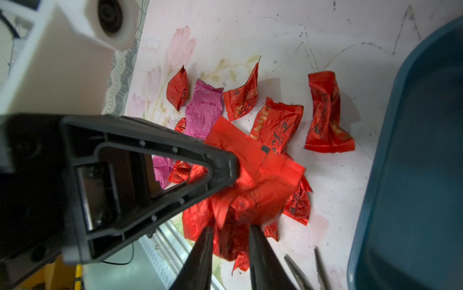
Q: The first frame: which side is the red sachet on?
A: right
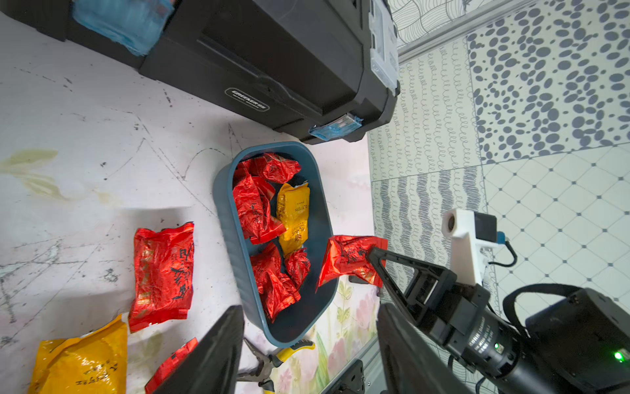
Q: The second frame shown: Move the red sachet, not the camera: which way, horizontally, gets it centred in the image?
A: right
